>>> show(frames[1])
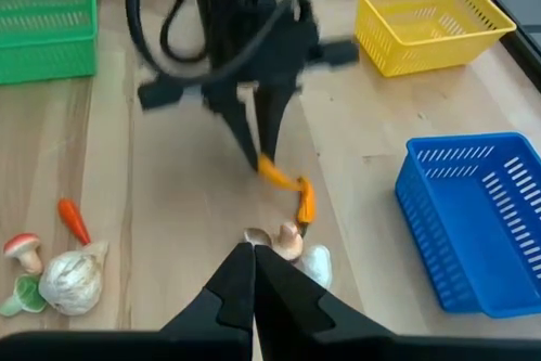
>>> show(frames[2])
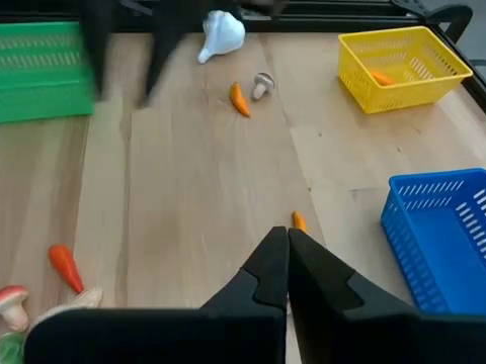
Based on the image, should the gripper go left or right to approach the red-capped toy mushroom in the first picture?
Left.
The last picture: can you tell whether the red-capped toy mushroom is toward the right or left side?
Left.
